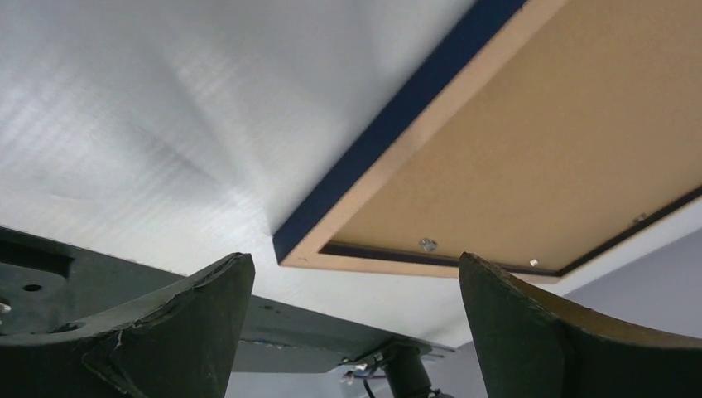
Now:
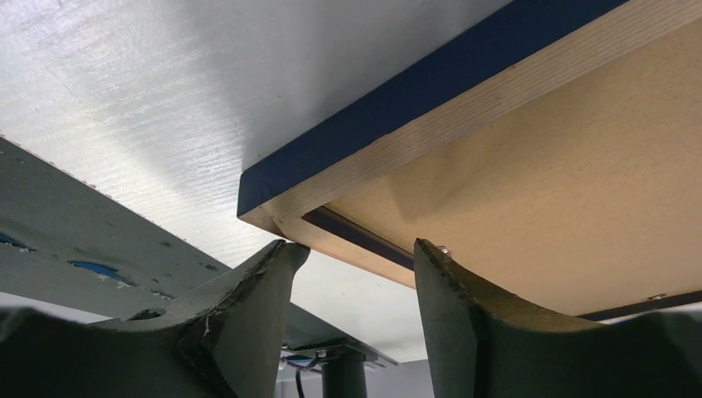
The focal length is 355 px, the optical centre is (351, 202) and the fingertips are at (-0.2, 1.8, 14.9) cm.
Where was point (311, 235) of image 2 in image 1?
[328, 261]
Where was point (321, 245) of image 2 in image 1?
[334, 263]
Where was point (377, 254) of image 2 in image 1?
[380, 260]
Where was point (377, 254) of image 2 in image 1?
[380, 259]
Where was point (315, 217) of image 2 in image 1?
[329, 249]
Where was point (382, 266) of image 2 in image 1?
[387, 266]
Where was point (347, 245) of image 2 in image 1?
[355, 260]
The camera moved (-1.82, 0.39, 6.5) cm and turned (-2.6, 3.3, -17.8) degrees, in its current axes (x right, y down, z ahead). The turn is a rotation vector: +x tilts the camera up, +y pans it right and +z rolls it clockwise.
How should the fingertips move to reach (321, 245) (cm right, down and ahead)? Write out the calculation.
Match in image 1: (334, 263)
Lens distortion: small
Corrected for the turn = (334, 263) rotated by (2.6, -3.3, 17.8) degrees = (299, 236)
Shift in x = 299 − 321 = -22 px
Pixels from centre = 299 − 351 = -52 px
Depth = (focal length × move right − pixels from centre × move ahead) / shift = (355 × (-1.82) − (-52) × 6.5) / (-22) = (-646.1 − (-338)) / (-22) = -308.1 / (-22) = 14.0 cm
Right of the camera = (x − centre x) × depth / focal length = (321 − 351) × 14.0 / 355 = -1.2 cm
Down from the camera = (y − centre y) × depth / focal length = (245 − 202) × 14.0 / 355 = 1.7 cm
Offset = (right, down, depth) − fingertips = (-1.2, 1.7, 14.0) − (-0.2, 1.8, 14.9) = (-1.0, -0.1, -0.9) cm
If I closed now, would that point be between the fingertips? yes
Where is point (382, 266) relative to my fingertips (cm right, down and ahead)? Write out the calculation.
Match in image 1: (387, 266)
Lens distortion: small
Corrected for the turn = (387, 266) rotated by (2.6, -3.3, 17.8) degrees = (348, 254)
Shift in x = 348 − 382 = -34 px
Pixels from centre = 348 − 351 = -3 px
Depth = (focal length × move right − pixels from centre × move ahead) / shift = (355 × (-1.82) − (-3) × 6.5) / (-34) = (-646.1 − (-19.5)) / (-34) = -626.6 / (-34) = 18.4 cm
Right of the camera = (x − centre x) × depth / focal length = (382 − 351) × 18.4 / 355 = 1.6 cm
Down from the camera = (y − centre y) × depth / focal length = (266 − 202) × 18.4 / 355 = 3.3 cm
Offset = (right, down, depth) − fingertips = (1.6, 3.3, 18.4) − (-0.2, 1.8, 14.9) = (1.8, 1.5, 3.5) cm
If I closed now, would that point be between the fingertips? no
